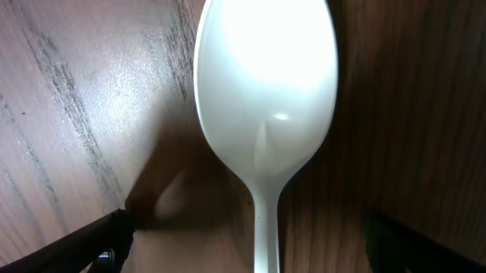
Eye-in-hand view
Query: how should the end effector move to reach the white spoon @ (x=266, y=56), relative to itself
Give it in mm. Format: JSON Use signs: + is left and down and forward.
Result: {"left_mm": -6, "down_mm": -63, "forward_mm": -3}
